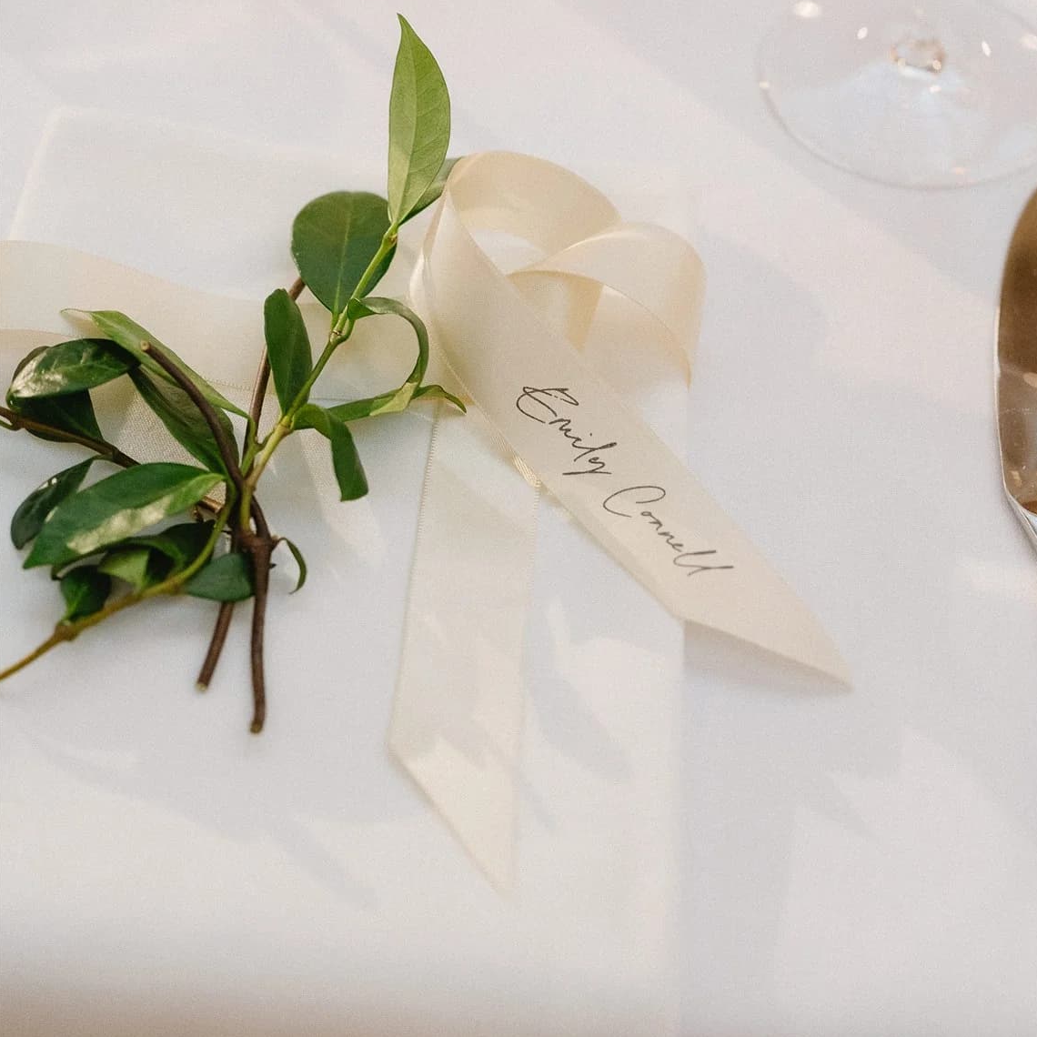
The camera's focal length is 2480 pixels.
The range from the camera to the bundled stems near (240, 527) is 55 cm.
The depth at pixel (735, 473) is 62 cm.
The distance from the camera to pixel (49, 431) is 56 cm.
The camera sees pixel (3, 885) at a depth of 51 cm.
In camera coordinates, pixel (538, 354) has a depth of 58 cm.
